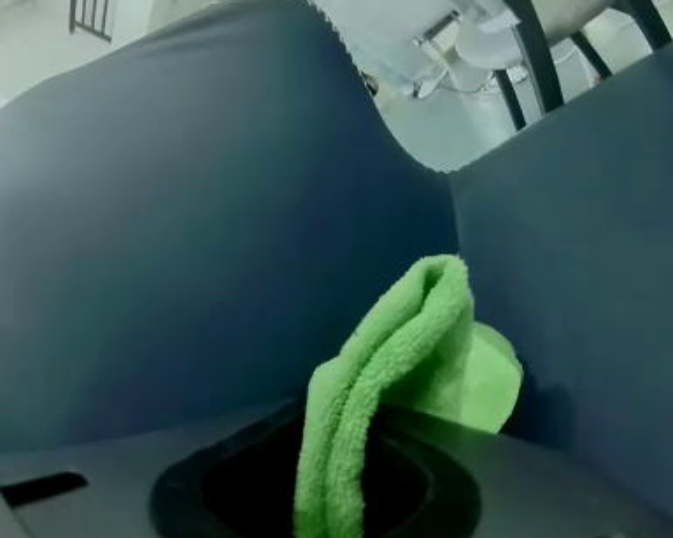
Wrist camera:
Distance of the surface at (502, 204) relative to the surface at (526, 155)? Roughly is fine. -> ~0.05 metres
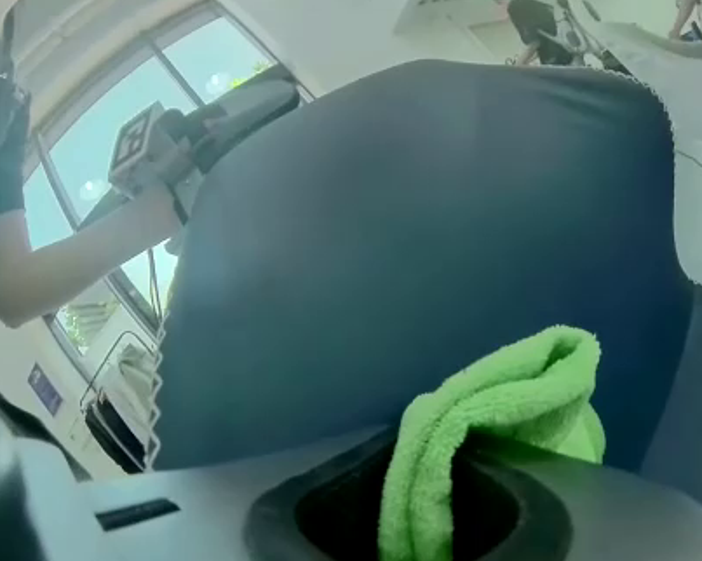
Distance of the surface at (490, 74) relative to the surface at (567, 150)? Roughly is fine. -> ~0.10 metres
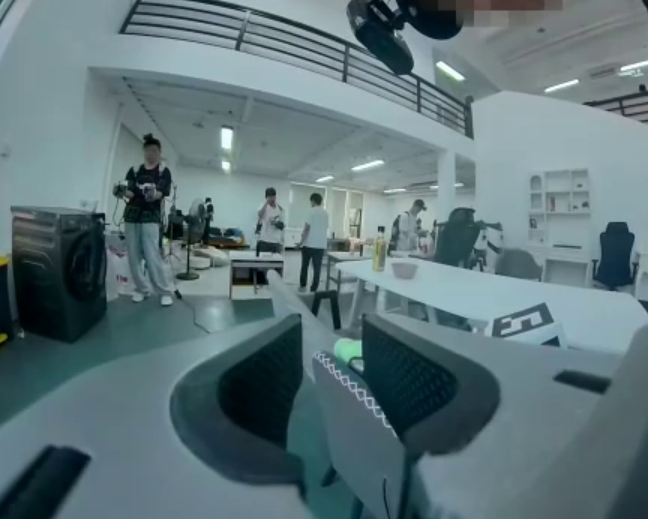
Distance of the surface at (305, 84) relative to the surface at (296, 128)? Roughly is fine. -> ~1.29 metres
